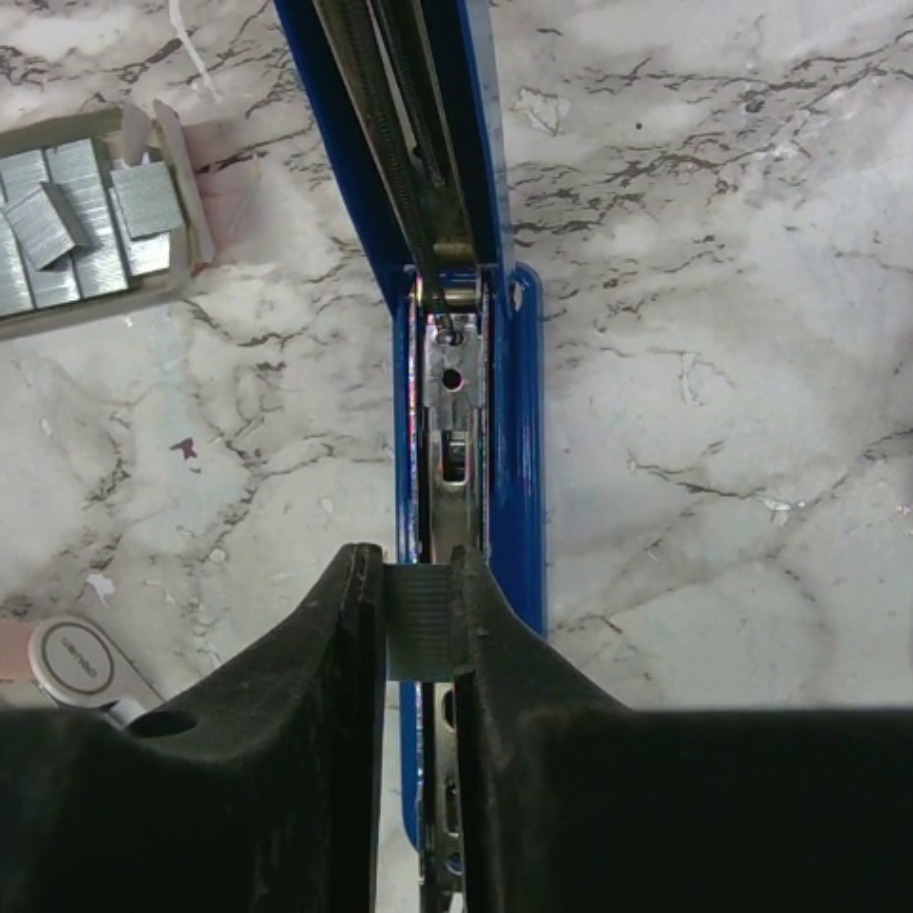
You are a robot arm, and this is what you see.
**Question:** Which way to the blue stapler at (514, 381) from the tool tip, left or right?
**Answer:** My answer: right.

